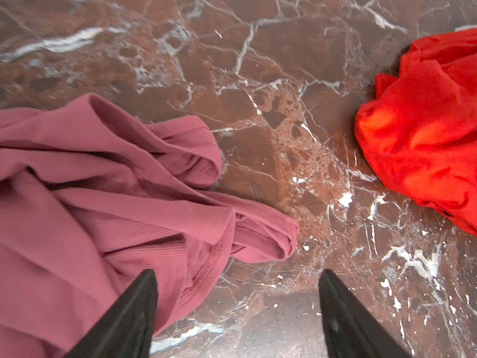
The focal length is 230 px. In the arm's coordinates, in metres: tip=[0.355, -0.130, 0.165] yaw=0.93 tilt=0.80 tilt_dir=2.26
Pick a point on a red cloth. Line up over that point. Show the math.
Red cloth: pixel (459, 132)
Spot straight below the gripper: (203, 254)
Offset right in the picture: about 0.279 m
Offset up in the picture: about 0.116 m
Picture right, in the arm's axes = (cos(yaw), sin(yaw)) = (cos(0.93), sin(0.93)) = (0.598, 0.802)
Picture up, in the arm's axes = (-sin(yaw), cos(yaw)) = (-0.802, 0.598)
Move = offset right * picture right + offset up * picture up = 0.279 * (0.598, 0.802) + 0.116 * (-0.802, 0.598) = (0.074, 0.293) m
Goal = tip + move = (0.355, -0.130) + (0.074, 0.293) = (0.429, 0.163) m
Length of the move = sqrt(0.074^2 + 0.293^2) = 0.302 m
Lined up before the move (within 0.02 m)? 0.302 >= 0.02, so no
